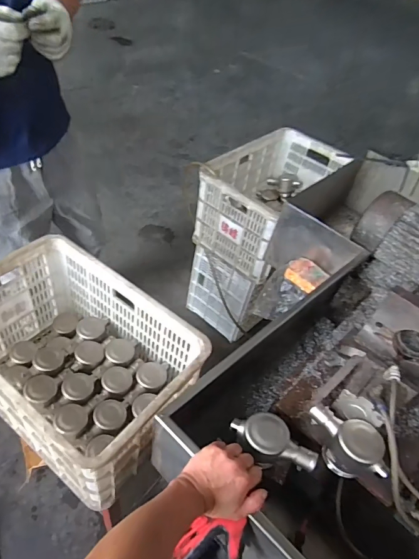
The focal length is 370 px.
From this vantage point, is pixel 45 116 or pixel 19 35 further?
pixel 45 116

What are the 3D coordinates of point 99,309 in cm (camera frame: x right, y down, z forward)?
(-30.3, 8.6, 99.8)

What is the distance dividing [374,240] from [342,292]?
25.1 cm

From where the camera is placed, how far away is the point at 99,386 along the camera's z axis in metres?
0.838

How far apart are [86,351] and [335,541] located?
0.665 m

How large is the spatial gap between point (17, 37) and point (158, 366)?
71.4cm

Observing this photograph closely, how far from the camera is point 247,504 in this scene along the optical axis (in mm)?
507

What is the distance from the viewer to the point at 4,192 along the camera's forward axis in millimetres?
1086

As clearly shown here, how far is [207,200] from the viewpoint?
135.8 cm

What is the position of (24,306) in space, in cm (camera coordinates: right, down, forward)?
(-50.9, 7.7, 97.6)

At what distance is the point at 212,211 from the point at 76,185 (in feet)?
1.564

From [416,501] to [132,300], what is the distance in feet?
2.184

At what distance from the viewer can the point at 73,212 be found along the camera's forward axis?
4.295 ft

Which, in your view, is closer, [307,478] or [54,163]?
[307,478]

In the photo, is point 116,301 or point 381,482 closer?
point 381,482

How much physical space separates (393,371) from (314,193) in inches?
27.74

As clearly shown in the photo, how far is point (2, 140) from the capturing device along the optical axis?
39.53 inches

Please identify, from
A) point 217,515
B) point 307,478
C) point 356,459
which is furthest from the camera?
point 307,478

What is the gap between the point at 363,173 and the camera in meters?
1.390

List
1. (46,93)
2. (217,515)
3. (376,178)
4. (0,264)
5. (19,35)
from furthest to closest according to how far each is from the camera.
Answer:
1. (376,178)
2. (46,93)
3. (0,264)
4. (19,35)
5. (217,515)

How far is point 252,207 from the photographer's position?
4.049 ft

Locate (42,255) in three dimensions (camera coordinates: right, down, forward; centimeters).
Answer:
(-43.8, -5.8, 95.1)

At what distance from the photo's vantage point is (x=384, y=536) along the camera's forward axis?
706 millimetres
